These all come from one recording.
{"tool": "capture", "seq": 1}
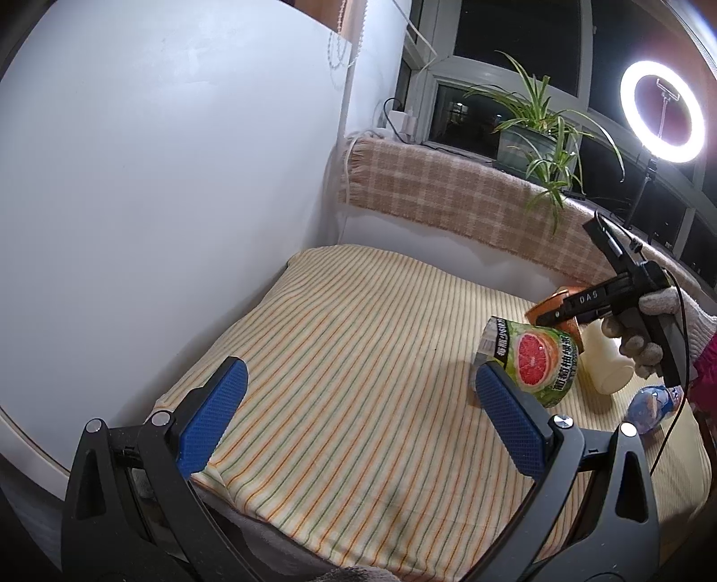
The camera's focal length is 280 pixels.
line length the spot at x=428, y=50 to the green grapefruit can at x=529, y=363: 1.231 m
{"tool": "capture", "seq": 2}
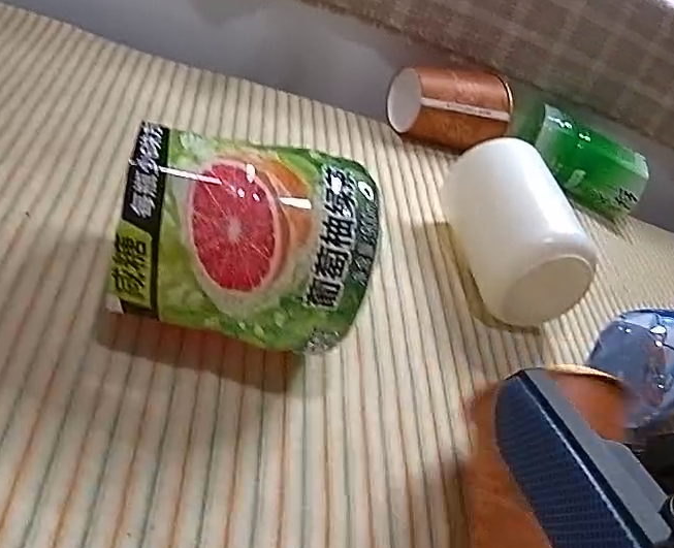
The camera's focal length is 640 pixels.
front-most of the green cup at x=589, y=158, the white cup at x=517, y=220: the white cup
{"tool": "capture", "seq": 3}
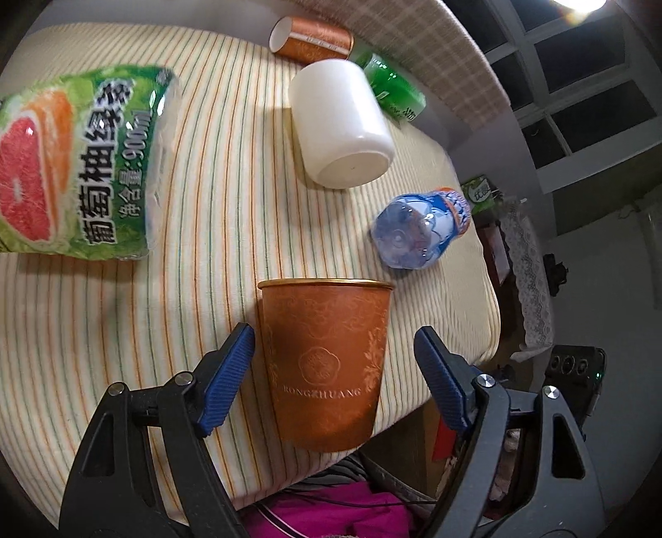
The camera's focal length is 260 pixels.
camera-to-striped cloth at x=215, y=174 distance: 0.147 m
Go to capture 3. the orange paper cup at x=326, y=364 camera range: 0.098 m
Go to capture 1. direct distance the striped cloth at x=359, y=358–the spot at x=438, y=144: 1.111 m
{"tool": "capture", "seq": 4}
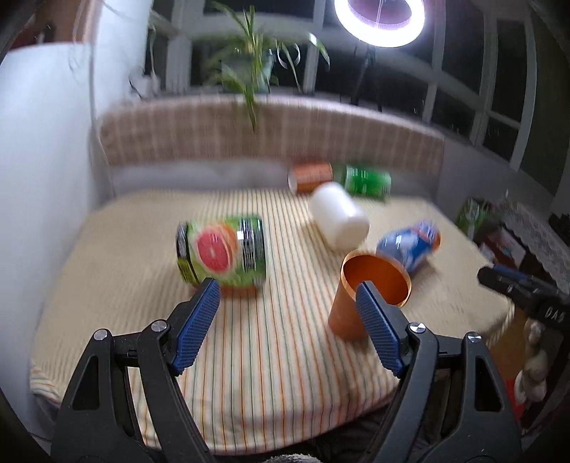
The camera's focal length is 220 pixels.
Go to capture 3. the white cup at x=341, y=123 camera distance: 0.152 m
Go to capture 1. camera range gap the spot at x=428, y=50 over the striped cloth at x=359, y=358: 0.557 m
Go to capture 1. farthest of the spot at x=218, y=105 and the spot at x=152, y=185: the spot at x=218, y=105
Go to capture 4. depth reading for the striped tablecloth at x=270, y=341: 0.207 m
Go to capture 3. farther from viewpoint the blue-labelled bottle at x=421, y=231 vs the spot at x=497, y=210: the spot at x=497, y=210
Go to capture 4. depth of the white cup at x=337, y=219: 0.304 m
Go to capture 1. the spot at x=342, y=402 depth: 0.223 m
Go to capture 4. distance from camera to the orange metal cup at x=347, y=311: 0.185 m
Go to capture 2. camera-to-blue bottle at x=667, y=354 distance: 0.303 m
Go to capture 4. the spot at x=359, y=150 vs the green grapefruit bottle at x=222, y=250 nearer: the green grapefruit bottle at x=222, y=250
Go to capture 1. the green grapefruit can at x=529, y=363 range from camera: 0.204 m
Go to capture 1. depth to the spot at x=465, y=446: 0.198 m
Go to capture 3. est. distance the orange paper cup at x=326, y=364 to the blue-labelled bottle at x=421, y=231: 0.130 m
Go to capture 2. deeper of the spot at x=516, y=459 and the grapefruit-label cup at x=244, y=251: the grapefruit-label cup at x=244, y=251
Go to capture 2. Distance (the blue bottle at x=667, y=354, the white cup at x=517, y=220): 0.112 m
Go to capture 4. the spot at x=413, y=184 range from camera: 0.575 m
